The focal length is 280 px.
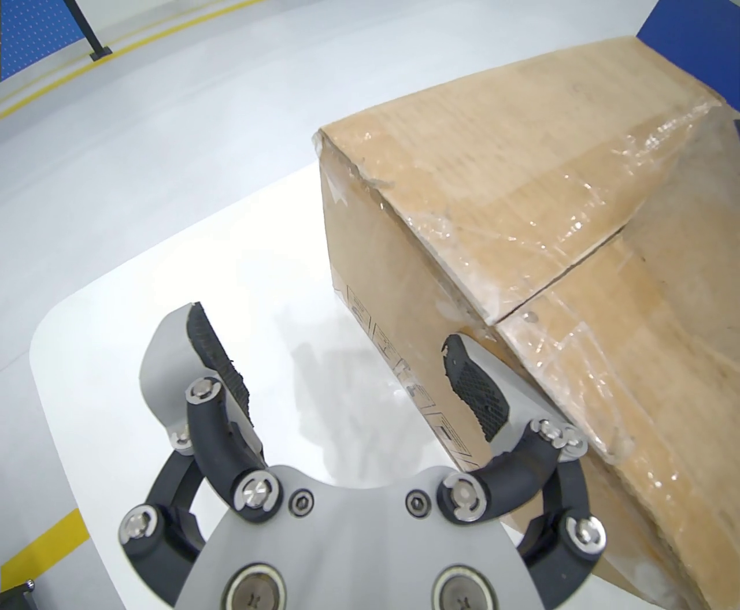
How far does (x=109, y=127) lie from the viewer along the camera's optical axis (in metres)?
1.344

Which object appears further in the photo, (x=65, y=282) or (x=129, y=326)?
(x=65, y=282)

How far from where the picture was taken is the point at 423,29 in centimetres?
179.1

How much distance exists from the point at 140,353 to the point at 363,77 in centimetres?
193.0

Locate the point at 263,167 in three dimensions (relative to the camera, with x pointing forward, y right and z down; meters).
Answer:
(1.257, -0.439, -0.664)

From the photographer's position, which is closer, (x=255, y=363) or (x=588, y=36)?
(x=255, y=363)

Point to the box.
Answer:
(520, 173)

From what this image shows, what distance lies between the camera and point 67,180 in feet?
3.944

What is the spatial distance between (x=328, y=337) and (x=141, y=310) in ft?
0.608

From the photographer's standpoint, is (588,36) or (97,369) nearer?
(97,369)

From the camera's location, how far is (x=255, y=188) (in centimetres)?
119.8

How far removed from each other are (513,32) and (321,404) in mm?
2898

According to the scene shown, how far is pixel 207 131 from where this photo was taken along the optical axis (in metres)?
1.342

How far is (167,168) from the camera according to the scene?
4.066ft

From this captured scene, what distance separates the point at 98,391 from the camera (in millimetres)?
232

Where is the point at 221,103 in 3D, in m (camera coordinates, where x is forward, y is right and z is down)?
(1.432, -0.738, -1.126)

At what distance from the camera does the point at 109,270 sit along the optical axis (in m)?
1.033

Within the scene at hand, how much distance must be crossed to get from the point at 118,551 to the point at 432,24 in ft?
9.325
